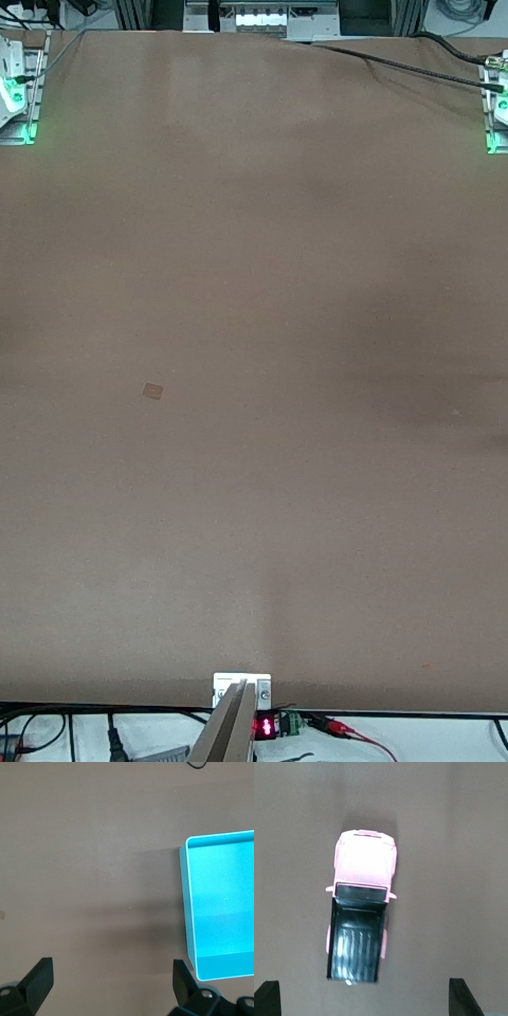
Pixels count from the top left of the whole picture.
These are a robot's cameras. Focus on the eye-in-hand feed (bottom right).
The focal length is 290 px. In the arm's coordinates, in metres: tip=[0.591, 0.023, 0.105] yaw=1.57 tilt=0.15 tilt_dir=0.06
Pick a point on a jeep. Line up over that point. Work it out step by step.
Jeep: at (360, 912)
Where the gripper would land: (370, 936)
Offset right in the picture ≈ -0.008 m
Offset up in the picture ≈ 0.019 m
Picture right, in the arm's axes = (cos(yaw), sin(yaw)) = (cos(1.57), sin(1.57)) = (0.001, 1.000)
Picture up, in the arm's axes = (-sin(yaw), cos(yaw)) = (-1.000, 0.001)
Move = offset right × picture right + offset up × picture up = -0.008 × (0.001, 1.000) + 0.019 × (-1.000, 0.001) = (-0.019, -0.008) m
Goal = tip + move = (0.591, 0.023) + (-0.019, -0.008) = (0.572, 0.015) m
Length of the move = √((-0.019)² + (-0.008)²) = 0.021 m
Lined up to begin with (within 0.02 m)? 0.021 ≥ 0.02, so no
